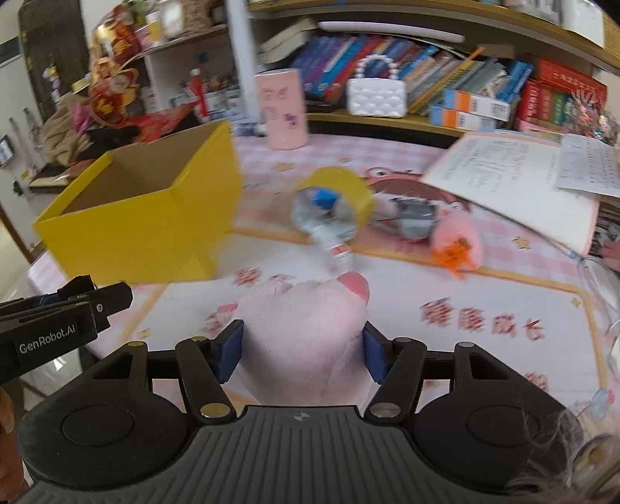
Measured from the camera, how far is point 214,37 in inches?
31.10

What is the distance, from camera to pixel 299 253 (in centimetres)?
33.1

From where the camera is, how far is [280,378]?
11.3 centimetres

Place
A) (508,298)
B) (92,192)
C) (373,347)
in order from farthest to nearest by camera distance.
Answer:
(92,192) → (508,298) → (373,347)

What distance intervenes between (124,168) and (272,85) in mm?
311

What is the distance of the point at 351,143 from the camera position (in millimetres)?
558

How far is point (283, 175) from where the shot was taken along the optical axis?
47.9 cm

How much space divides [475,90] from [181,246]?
0.649 m

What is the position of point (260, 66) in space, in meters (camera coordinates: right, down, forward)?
(-0.097, -0.464, 0.586)

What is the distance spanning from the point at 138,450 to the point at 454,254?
0.291 m

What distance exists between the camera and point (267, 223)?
380 millimetres

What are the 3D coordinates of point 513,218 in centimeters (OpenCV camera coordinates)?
(30.1, -5.5, 32.6)

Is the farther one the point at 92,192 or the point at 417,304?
the point at 92,192

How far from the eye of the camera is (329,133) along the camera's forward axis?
64.5cm

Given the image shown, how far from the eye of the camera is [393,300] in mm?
268

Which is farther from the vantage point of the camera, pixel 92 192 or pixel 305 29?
pixel 305 29

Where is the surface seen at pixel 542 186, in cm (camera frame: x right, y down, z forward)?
(35.3, -10.4, 30.2)

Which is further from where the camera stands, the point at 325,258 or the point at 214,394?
the point at 325,258

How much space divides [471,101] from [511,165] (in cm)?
20.8

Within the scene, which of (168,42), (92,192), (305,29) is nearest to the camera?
(92,192)

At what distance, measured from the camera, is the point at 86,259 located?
291 millimetres

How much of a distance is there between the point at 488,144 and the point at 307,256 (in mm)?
394
